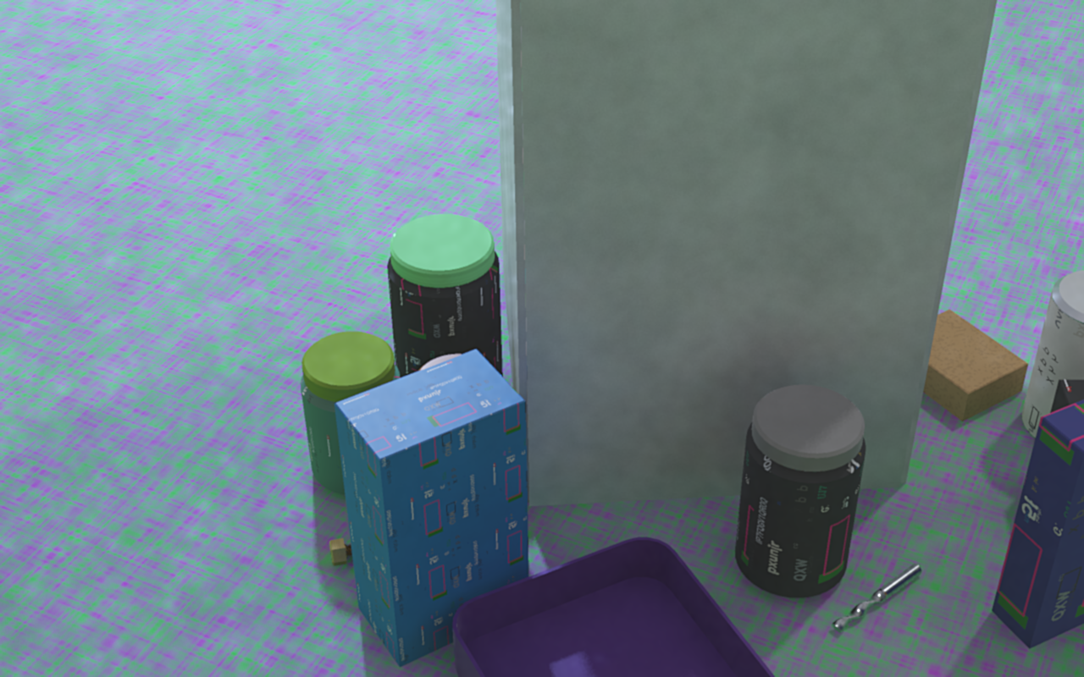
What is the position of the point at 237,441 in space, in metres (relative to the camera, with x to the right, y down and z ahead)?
(-0.223, 0.075, 1.140)

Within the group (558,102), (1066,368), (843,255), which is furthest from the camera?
(1066,368)

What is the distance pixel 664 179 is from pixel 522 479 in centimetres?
19.9

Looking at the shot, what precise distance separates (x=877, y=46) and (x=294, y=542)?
1.650ft

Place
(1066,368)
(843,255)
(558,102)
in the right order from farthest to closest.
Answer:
(1066,368)
(843,255)
(558,102)

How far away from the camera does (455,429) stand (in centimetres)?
88.3

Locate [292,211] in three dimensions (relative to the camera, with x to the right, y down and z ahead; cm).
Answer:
(-22.1, -11.2, 137.8)

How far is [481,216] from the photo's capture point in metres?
1.370

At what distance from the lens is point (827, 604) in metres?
1.012

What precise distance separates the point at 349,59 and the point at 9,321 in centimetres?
49.5

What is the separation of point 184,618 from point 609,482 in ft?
0.977

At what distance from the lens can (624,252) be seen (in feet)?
3.136

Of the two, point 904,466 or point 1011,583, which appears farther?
point 904,466

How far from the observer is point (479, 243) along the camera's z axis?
1.102 meters

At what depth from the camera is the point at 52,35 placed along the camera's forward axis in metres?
1.646

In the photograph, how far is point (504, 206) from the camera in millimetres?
1177

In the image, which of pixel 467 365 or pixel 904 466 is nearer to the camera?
pixel 467 365

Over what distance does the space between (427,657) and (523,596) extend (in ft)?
0.236

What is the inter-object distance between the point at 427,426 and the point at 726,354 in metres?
0.228

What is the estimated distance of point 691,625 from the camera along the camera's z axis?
99.5 cm

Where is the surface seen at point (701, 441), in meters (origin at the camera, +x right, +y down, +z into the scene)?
(0.108, 0.070, 1.058)

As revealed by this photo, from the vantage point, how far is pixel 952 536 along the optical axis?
3.474 feet
